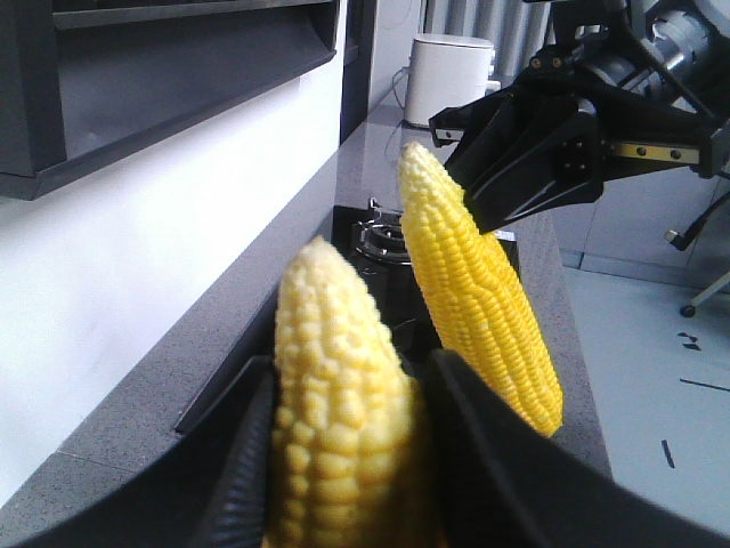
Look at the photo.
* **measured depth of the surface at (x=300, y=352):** 98 millimeters.
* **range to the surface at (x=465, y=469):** 77 millimeters.
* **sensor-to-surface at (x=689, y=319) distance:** 2599 millimeters.
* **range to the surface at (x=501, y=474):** 67 millimeters.
